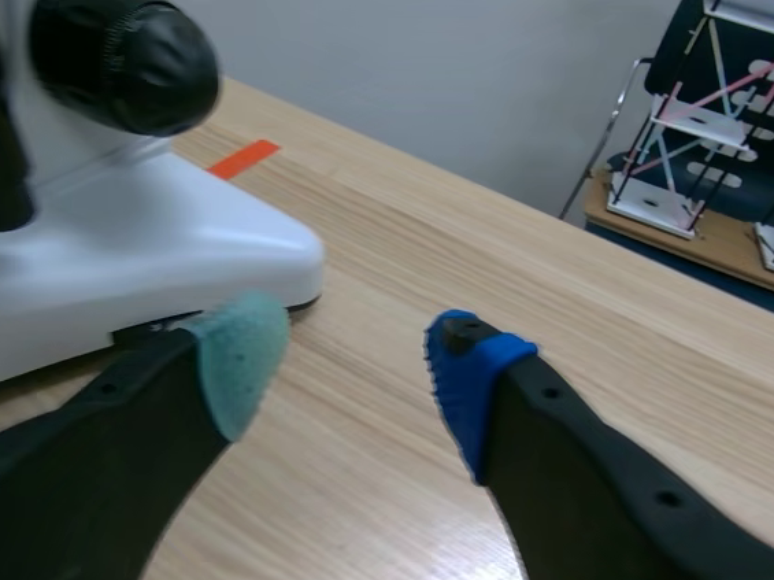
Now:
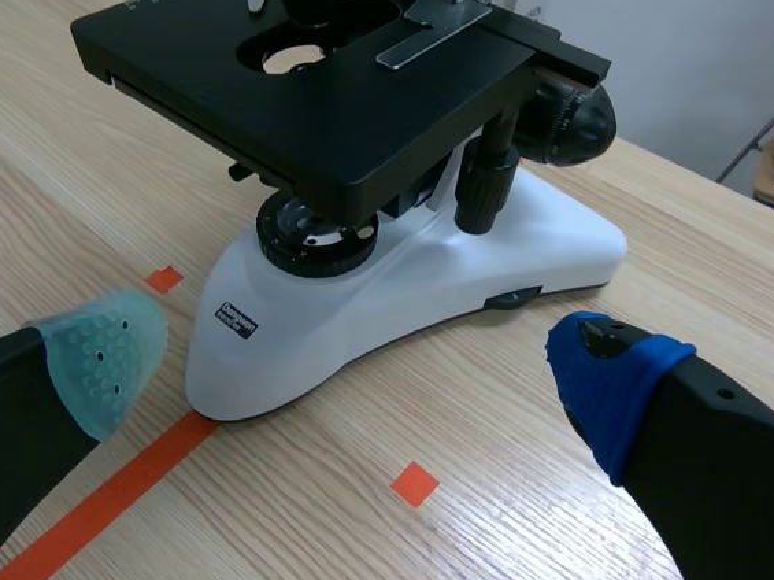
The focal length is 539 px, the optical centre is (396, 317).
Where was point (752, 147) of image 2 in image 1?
[586, 175]
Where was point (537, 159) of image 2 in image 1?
[121, 126]
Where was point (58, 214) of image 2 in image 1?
out of view
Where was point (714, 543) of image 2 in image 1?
on the gripper
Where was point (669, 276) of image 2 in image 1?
[406, 291]
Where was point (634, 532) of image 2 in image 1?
out of view
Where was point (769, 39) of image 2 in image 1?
[587, 75]
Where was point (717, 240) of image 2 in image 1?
[474, 247]
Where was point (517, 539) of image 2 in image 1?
out of view
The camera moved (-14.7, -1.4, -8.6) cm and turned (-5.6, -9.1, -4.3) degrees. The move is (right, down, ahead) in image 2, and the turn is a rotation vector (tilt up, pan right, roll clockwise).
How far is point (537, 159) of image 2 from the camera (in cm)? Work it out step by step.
In image 1: (121, 126)
Lens distortion: small
Corrected for the turn = (121, 126) rotated by (5.6, 9.1, 4.3) degrees = (229, 62)
Parallax in x = 229 - 537 = -308 px
Pixels from centre = 229 - 396 = -167 px
Depth = (focal length * move right - pixels from centre * move ahead) / parallax = (539 * (-14.7) - (-167) * (-8.6)) / (-308) = (-7923.3 - 1436.2) / (-308) = -9359.5 / (-308) = 30.4 cm
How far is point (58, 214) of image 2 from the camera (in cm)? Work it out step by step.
In image 1: out of view, so can't triangulate
Depth ≈ 38.6 cm
